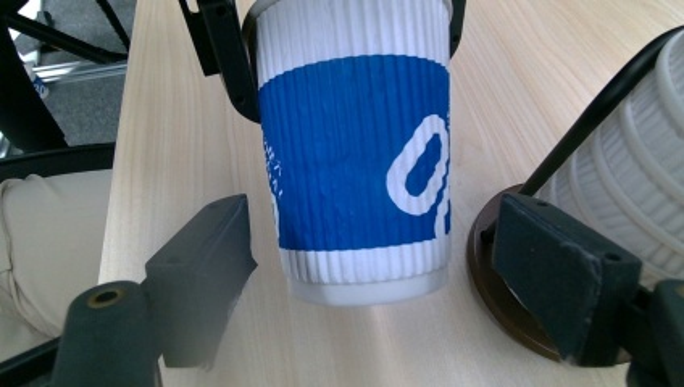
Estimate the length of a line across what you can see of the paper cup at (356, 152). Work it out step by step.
Physical size: about 4.7 cm
Edge pixels: (265, 152), (449, 152)
Apparent size = 449 - 265 = 184 px
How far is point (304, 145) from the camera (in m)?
0.082
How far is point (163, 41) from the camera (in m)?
0.309
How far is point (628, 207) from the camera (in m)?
0.112
